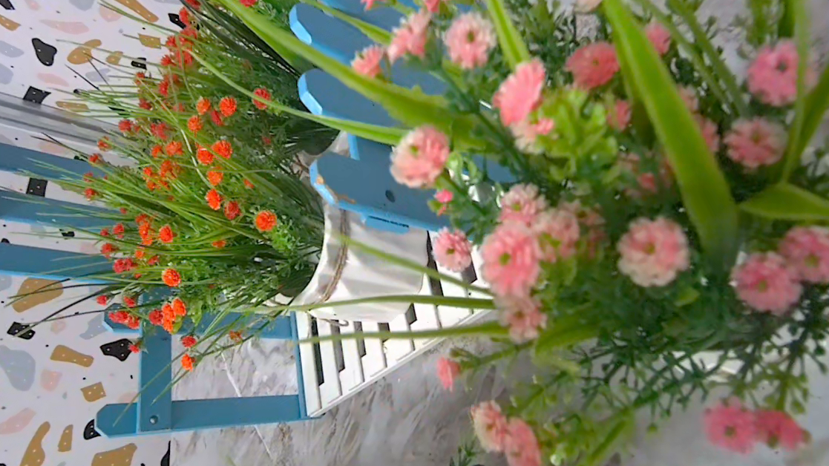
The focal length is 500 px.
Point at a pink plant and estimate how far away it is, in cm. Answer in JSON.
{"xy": [655, 242], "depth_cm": 8.3}
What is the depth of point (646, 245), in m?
0.09
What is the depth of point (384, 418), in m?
0.40
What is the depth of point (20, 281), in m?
0.71
